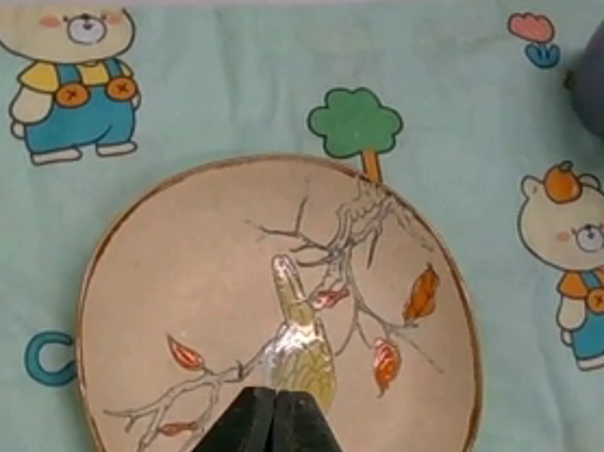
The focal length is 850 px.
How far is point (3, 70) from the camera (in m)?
0.421
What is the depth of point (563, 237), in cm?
47.8
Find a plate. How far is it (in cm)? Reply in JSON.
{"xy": [283, 272], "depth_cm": 42.6}
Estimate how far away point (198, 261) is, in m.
0.413
